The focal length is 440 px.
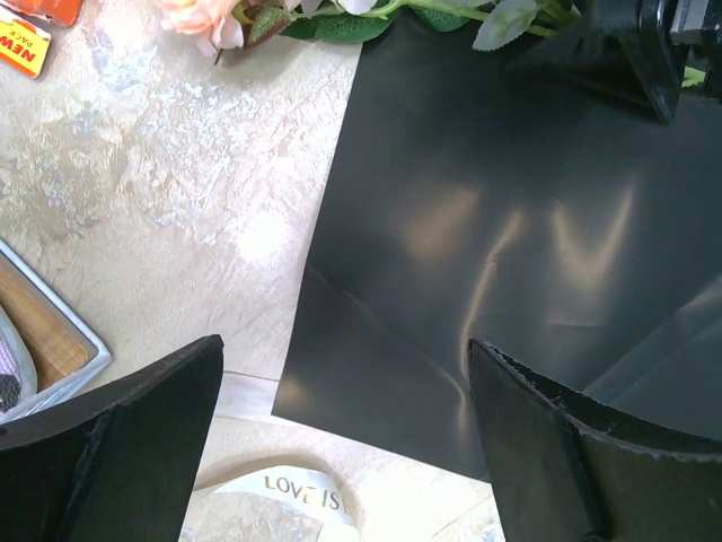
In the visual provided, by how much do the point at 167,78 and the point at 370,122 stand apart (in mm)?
109

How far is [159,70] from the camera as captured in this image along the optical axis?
0.745ft

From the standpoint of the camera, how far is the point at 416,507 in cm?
27.4

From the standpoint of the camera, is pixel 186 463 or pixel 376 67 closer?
pixel 186 463

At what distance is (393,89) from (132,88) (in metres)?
0.137

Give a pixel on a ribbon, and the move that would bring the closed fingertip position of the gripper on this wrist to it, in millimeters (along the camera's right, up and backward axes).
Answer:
(296, 489), offset (-34, -101, -106)

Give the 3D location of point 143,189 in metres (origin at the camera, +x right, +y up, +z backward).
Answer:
(-0.122, 0.046, -0.237)

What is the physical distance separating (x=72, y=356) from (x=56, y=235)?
0.067 meters

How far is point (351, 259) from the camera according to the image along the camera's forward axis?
0.246 m

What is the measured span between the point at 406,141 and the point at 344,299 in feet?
0.306

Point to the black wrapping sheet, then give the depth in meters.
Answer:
(485, 226), 0.246 meters

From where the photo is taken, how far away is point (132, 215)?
0.783 feet

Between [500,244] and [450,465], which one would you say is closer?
[500,244]

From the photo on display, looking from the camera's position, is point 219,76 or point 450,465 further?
point 450,465

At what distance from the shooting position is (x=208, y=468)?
0.869 feet

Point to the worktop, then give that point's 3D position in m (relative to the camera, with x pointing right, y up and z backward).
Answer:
[192, 191], at (-0.096, 0.045, -0.238)

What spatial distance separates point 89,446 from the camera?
0.249ft

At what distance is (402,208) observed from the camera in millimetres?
243

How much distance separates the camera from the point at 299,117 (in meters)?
0.233

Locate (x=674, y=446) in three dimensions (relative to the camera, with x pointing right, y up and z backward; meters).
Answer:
(0.044, -0.025, -0.062)
